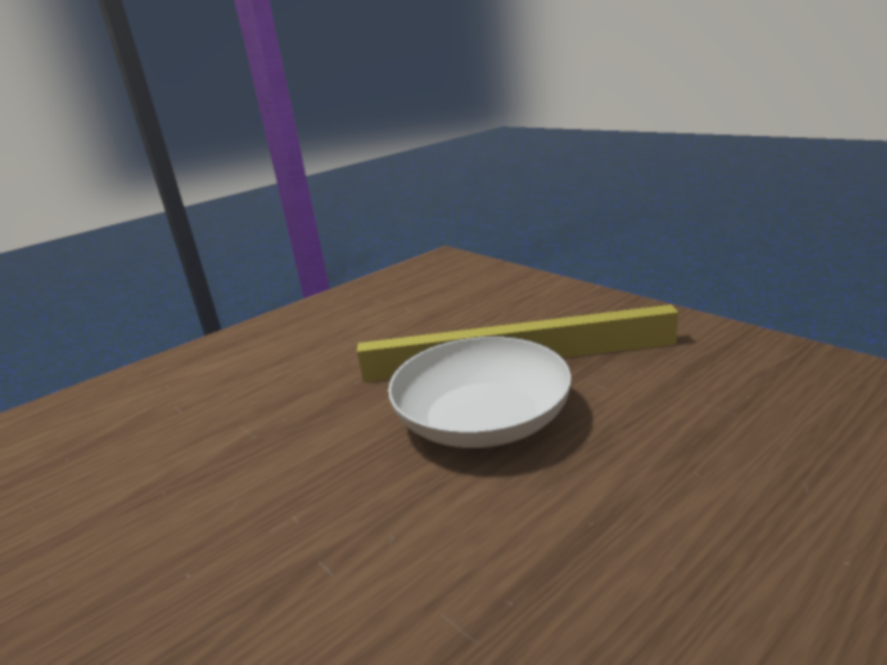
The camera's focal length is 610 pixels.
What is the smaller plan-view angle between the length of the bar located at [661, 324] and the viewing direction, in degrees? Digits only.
89

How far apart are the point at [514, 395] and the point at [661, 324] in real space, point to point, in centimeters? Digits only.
11.4

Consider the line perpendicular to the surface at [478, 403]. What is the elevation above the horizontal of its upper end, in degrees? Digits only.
90

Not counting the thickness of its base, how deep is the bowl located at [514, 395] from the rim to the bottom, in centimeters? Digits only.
2.2

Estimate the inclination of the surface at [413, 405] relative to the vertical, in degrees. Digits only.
54

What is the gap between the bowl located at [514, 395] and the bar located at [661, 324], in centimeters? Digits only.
0.6

